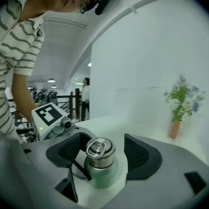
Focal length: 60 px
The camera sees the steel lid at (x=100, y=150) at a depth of 8 cm.
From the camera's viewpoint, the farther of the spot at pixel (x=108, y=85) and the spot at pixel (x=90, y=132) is the spot at pixel (x=108, y=85).
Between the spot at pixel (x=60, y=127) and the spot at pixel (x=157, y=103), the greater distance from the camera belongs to the spot at pixel (x=157, y=103).
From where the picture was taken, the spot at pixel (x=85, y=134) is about 15 cm away.
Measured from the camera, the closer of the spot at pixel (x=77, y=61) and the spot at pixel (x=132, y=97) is the spot at pixel (x=132, y=97).
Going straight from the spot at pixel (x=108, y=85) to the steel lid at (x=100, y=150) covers 69 cm.
